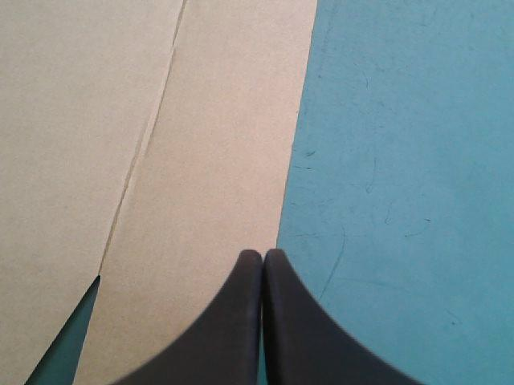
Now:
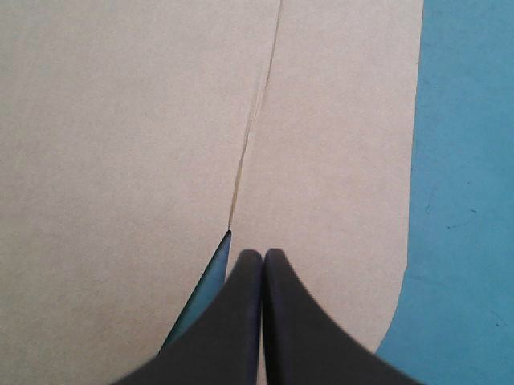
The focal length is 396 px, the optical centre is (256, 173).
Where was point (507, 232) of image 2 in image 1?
[459, 237]
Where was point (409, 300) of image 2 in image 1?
[372, 304]
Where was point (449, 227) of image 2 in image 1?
[406, 235]
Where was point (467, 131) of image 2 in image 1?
[420, 148]
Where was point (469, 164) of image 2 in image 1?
[422, 177]
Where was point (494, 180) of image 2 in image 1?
[445, 191]
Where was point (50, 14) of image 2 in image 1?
[32, 53]
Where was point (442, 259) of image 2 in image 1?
[401, 265]
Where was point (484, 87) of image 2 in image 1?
[433, 107]
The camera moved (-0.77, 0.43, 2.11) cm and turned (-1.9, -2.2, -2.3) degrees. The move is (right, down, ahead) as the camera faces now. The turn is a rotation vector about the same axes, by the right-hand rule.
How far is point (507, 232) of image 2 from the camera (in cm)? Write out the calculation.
In image 1: (459, 237)
Lens distortion: small
With the camera's turn undone = (459, 237) rotated by (1.9, 2.2, 2.3) degrees = (475, 233)
Disparity in x = 475 - 507 = -32 px
Pixels from centre = 475 - 256 = 219 px
Depth = (focal length · move right - pixels from centre · move ahead) / disparity = (396 · (-0.77) - 219 · 2.11) / (-32) = (-304.92 - 462.09) / (-32) = -767.01 / (-32) = 24.0 cm
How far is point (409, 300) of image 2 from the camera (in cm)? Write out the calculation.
In image 1: (372, 304)
Lens distortion: small
With the camera's turn undone = (372, 304) rotated by (1.9, 2.2, 2.3) degrees = (382, 296)
Disparity in x = 382 - 409 = -27 px
Pixels from centre = 382 - 256 = 126 px
Depth = (focal length · move right - pixels from centre · move ahead) / disparity = (396 · (-0.77) - 126 · 2.11) / (-27) = (-304.92 - 265.86) / (-27) = -570.78 / (-27) = 21.1 cm
